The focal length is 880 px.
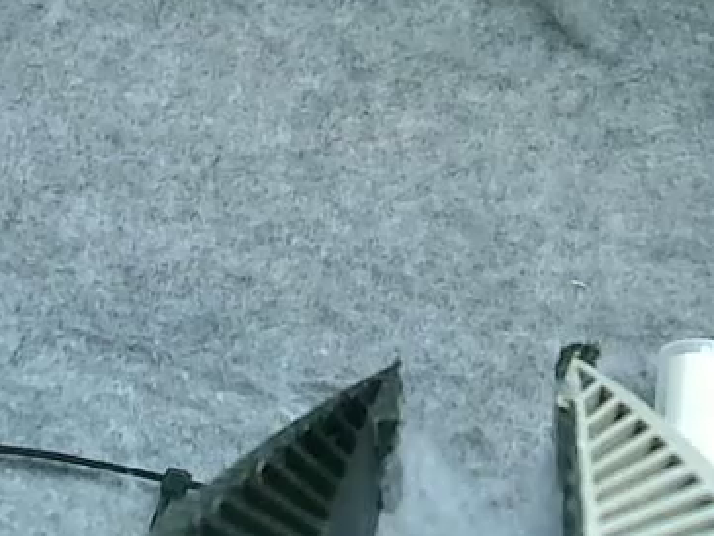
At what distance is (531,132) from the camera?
0.202m

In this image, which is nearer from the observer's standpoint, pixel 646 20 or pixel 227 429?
pixel 227 429

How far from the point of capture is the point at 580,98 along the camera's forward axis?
8.01 inches

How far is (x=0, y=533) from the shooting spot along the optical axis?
18.1 centimetres

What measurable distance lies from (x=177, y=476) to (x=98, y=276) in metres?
0.050

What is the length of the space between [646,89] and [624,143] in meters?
0.016

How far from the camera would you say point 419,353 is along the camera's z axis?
7.26 inches

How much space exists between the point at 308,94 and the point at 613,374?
97mm

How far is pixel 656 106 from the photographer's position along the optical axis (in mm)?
200

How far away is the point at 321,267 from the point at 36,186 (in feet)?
0.232

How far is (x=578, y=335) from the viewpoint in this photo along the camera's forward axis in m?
0.182

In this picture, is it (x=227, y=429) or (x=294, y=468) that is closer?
(x=294, y=468)

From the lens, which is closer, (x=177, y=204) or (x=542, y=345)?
(x=542, y=345)

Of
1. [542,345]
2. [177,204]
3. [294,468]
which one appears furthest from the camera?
[177,204]

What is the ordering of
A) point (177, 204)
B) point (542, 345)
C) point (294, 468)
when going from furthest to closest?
1. point (177, 204)
2. point (542, 345)
3. point (294, 468)

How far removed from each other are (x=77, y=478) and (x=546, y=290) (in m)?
0.104

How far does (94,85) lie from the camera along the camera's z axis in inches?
8.70

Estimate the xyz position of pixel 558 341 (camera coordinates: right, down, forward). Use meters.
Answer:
(0.042, 0.015, 0.182)

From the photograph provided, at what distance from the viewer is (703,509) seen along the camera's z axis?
0.099 metres

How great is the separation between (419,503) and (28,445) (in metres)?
0.081

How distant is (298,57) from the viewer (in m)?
0.217

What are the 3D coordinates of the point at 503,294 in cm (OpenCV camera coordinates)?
(3.1, 0.6, 18.7)

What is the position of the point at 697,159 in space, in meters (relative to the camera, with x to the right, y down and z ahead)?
(0.076, -0.024, 0.194)
